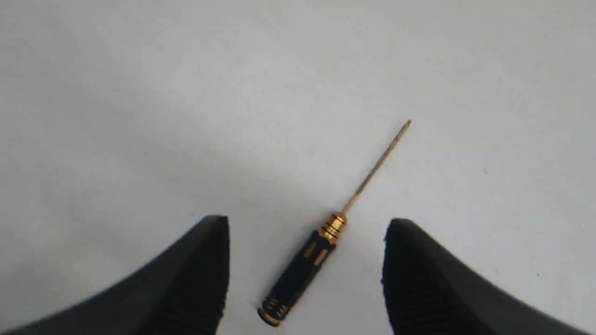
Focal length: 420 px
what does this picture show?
a thin screwdriver-like tool with a black handle and a coppery shaft is lying on a plain pale surface, with two blurry dark gripper fingers at the bottom.
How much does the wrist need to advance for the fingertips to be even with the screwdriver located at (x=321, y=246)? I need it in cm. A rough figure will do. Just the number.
14
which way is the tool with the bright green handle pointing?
its handle is black, not green, and the tip points toward the upper right.
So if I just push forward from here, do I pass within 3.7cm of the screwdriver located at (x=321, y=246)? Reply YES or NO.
NO
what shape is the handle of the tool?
a slim cylinder
